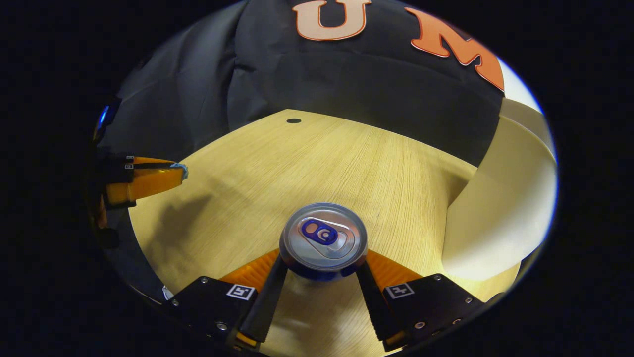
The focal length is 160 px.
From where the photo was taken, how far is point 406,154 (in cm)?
40.3

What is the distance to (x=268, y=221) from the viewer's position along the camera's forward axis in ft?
0.739

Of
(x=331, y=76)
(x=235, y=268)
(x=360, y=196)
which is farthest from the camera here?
(x=331, y=76)

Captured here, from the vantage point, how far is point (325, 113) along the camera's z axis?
0.615m

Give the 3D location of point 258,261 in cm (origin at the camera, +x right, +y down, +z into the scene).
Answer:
(-5.0, 7.4, 11.1)

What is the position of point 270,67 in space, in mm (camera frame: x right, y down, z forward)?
(-200, -540, 459)

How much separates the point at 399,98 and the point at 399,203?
399 millimetres

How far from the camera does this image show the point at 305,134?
1.522 feet

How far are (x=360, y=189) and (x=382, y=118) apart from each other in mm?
383

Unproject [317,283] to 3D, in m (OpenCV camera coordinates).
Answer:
(-0.002, 0.136, 0.155)

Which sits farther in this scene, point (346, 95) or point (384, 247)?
point (346, 95)

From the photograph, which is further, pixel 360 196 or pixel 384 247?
pixel 360 196

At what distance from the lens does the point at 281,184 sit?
0.954 ft

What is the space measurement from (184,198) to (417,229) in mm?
448

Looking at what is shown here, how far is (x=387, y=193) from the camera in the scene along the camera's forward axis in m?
0.283

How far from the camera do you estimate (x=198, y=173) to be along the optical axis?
0.991 ft

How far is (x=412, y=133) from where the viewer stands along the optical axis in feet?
1.552

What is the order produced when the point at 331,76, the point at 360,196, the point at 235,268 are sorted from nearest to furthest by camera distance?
the point at 235,268, the point at 360,196, the point at 331,76

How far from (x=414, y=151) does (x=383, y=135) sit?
0.132 metres

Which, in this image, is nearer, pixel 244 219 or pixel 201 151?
pixel 244 219

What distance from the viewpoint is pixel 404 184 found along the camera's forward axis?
0.996ft

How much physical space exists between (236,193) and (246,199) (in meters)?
0.032

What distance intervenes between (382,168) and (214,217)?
0.364 m
